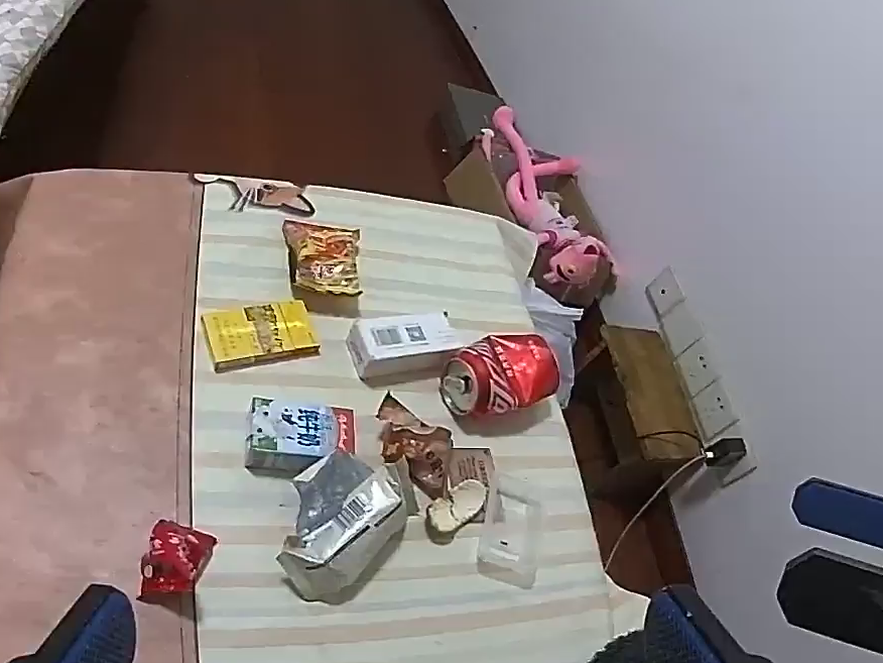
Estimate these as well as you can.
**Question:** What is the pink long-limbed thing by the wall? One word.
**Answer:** Toy

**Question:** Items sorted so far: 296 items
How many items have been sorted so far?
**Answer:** So far, 296 items have been sorted.

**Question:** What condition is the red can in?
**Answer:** Dented and crushed

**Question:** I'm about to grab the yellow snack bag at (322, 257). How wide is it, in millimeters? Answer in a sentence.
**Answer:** The span of the yellow snack bag at (322, 257) from edge to edge is 70 millimeters.

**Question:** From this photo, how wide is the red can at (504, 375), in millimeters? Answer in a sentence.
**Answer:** Edge to edge, the red can at (504, 375) spans 75 millimeters.

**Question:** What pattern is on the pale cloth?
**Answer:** Pastel stripes

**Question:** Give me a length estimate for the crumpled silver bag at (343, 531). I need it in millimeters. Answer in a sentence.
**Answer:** A ruler laid along the crumpled silver bag at (343, 531) would read about 107 millimeters.

